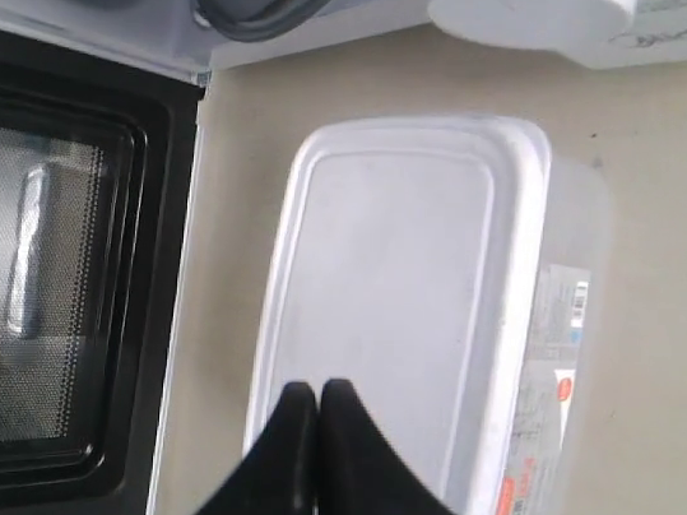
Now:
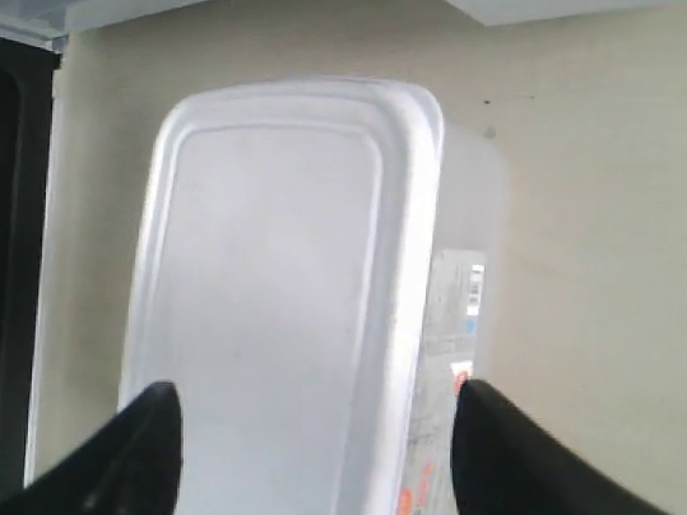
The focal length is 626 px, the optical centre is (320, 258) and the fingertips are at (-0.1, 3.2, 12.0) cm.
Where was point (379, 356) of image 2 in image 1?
[487, 355]
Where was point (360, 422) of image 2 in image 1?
[468, 413]
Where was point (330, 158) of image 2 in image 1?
[448, 182]
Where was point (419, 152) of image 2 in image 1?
[528, 179]
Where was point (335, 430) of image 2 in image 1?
[446, 417]
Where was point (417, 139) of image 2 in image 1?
[526, 167]
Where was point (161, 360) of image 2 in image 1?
[289, 353]
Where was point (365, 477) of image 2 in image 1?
[472, 459]
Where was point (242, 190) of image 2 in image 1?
[367, 208]
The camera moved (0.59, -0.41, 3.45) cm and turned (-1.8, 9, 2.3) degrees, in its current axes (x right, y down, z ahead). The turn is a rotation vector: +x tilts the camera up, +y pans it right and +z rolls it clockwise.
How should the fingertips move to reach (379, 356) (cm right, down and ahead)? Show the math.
Same point in image 1: (487, 355)
Lens distortion: small
With the camera's turn undone = (487, 355) rotated by (1.8, -9, -2.3) degrees = (388, 328)
Disparity in y = 328 − 356 = -28 px
Pixels from centre = 328 − 258 = 70 px
Depth = (focal length × move down − pixels from centre × move ahead) ÷ disparity = (626 × (-0.41) − 70 × 3.45) ÷ (-28) = (-256.66 − 241.5) ÷ (-28) = -498.16 ÷ (-28) = 17.8 cm
Right of the camera = (x − centre x) × depth ÷ focal length = (379 − 320) × 17.8 ÷ 626 = 1.7 cm
Down from the camera = (y − centre y) × depth ÷ focal length = (356 − 258) × 17.8 ÷ 626 = 2.8 cm
Offset = (right, down, depth) − fingertips = (1.7, 2.8, 17.8) − (-0.1, 3.2, 12.0) = (1.8, -0.4, 5.8) cm
Would the fingertips close on that exact spot? no
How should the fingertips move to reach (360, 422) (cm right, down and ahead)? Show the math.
Same point in image 1: (468, 413)
Lens distortion: small
With the camera's turn undone = (468, 413) rotated by (1.8, -9, -2.3) degrees = (372, 385)
Disparity in y = 385 − 422 = -37 px
Pixels from centre = 385 − 258 = 127 px
Depth = (focal length × move down − pixels from centre × move ahead) ÷ disparity = (626 × (-0.41) − 127 × 3.45) ÷ (-37) = (-256.66 − 438.15) ÷ (-37) = -694.81 ÷ (-37) = 18.8 cm
Right of the camera = (x − centre x) × depth ÷ focal length = (360 − 320) × 18.8 ÷ 626 = 1.2 cm
Down from the camera = (y − centre y) × depth ÷ focal length = (422 − 258) × 18.8 ÷ 626 = 4.9 cm
Offset = (right, down, depth) − fingertips = (1.2, 4.9, 18.8) − (-0.1, 3.2, 12.0) = (1.3, 1.7, 6.8) cm
Would the fingertips close on that exact spot? no
